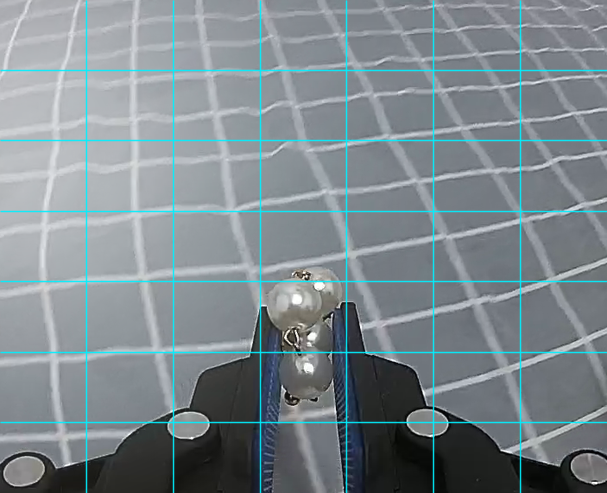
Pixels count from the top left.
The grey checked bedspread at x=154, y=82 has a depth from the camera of 31.6 cm.
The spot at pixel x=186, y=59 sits 33.2 cm from the camera.
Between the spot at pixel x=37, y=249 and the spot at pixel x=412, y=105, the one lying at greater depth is the spot at pixel x=412, y=105.
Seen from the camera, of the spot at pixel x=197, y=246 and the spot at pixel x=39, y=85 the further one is the spot at pixel x=39, y=85.
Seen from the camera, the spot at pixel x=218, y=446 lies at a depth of 7.8 cm.
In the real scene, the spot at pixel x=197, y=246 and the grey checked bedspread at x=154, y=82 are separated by 13.0 cm, point to point.
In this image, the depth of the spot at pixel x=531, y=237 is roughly 26.8 cm.
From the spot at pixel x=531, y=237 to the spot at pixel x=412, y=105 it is 11.2 cm.
